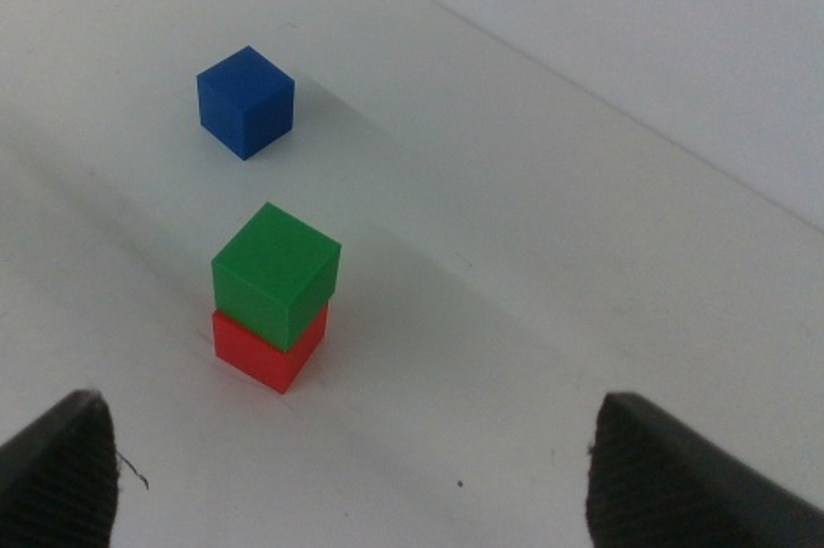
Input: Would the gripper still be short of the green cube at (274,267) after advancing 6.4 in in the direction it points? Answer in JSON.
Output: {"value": true}
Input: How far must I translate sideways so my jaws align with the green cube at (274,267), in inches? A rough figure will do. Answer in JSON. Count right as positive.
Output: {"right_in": -1}
